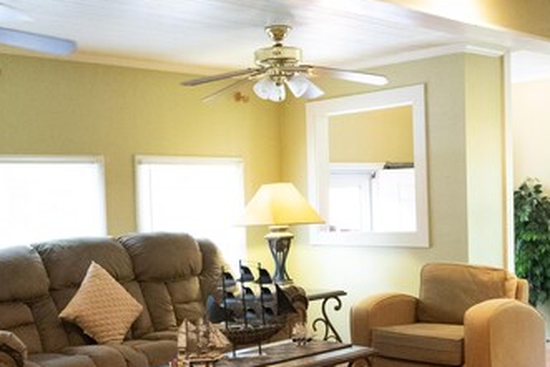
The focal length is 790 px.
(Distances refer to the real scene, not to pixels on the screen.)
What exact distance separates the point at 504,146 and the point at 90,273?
342 cm

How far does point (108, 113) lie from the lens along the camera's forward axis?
612 cm

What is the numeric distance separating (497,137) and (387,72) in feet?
3.39

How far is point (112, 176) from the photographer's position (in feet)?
20.1

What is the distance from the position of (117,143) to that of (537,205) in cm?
402

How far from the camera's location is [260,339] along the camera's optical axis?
4069 millimetres

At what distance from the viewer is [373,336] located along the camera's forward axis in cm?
521

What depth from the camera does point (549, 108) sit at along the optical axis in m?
7.84

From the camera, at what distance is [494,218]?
6.24m

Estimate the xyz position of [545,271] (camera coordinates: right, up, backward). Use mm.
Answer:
(2582, -840, -7435)

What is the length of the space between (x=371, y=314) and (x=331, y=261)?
1717mm

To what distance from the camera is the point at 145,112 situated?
20.8 ft

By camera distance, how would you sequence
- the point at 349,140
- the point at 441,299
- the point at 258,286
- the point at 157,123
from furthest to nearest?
the point at 349,140 > the point at 157,123 > the point at 441,299 > the point at 258,286

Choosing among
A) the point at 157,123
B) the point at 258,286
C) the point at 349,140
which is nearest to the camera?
the point at 258,286

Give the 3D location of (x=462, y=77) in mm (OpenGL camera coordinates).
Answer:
(1421, 798, -6029)

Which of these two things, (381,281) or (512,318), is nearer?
(512,318)

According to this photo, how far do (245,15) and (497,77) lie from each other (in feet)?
7.87

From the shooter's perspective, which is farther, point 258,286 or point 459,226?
point 459,226

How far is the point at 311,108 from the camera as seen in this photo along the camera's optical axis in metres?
7.08

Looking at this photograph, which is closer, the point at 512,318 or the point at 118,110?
the point at 512,318

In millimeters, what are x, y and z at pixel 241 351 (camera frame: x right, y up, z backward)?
(-184, -930, -4295)

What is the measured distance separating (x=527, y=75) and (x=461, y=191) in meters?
2.09

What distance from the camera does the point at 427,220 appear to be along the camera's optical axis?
622 cm
